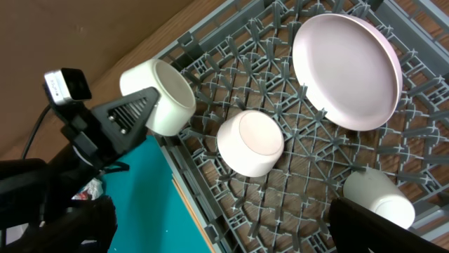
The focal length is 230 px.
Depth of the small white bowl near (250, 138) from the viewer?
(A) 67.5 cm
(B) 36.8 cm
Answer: B
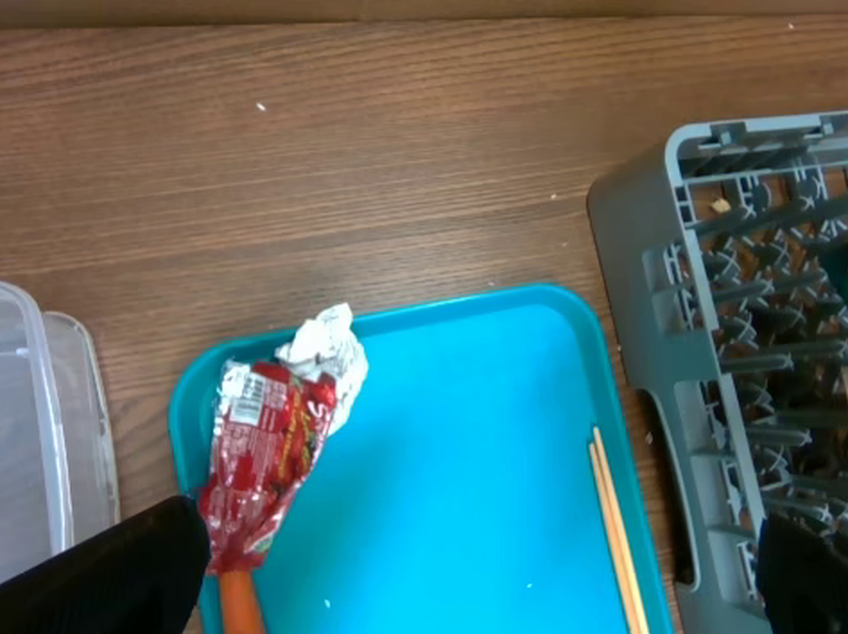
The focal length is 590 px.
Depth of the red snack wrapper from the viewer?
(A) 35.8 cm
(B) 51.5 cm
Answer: A
